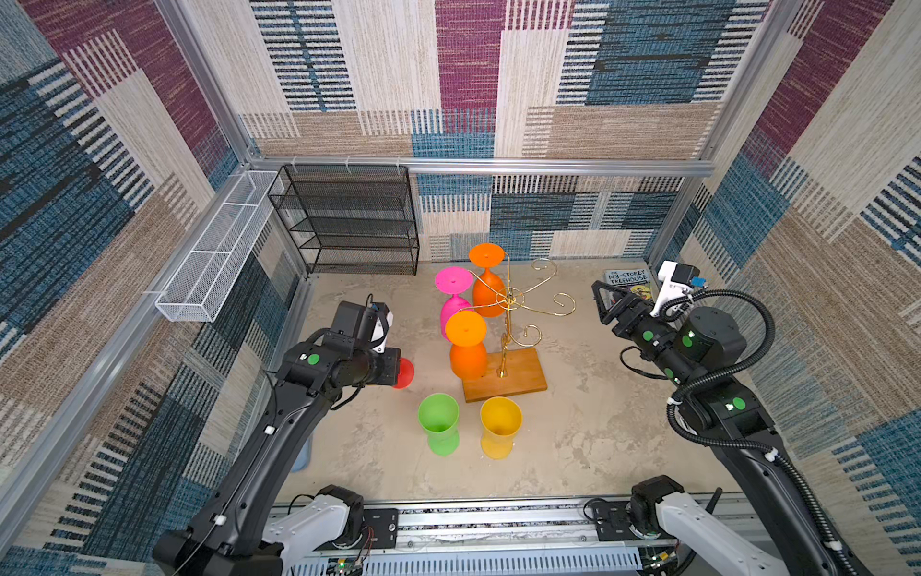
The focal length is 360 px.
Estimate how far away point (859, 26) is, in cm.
60.3
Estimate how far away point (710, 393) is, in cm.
47.8
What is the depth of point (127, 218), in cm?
61.6
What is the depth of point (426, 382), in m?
0.95
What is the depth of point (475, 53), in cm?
77.8
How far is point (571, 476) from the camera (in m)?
0.82
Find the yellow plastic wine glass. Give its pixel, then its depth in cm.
(501, 417), 79.2 cm
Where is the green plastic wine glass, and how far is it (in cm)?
(439, 413), 79.3 cm
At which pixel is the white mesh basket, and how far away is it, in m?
(198, 287), 0.720 m
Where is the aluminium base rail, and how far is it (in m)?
(431, 539), 0.739 m
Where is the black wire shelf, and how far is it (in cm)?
(344, 220), 112.5 cm
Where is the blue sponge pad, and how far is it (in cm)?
(301, 464), 80.9 cm
